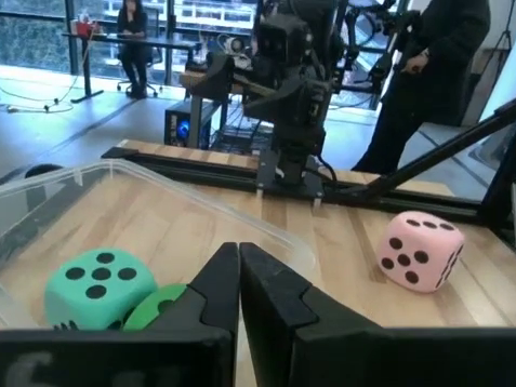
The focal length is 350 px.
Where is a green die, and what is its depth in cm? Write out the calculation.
Pixel: (101, 284)
Opposite edges: (45, 289), (156, 289)
Size in pixels = 156 − 45 = 111 px
True size ≈ 9.4 cm
Depth = focal length × true size / size in pixels = 350 × 9.4 / 111 = 29.6 cm
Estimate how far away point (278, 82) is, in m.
0.438
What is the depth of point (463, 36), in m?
1.493
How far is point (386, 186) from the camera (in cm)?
62.9
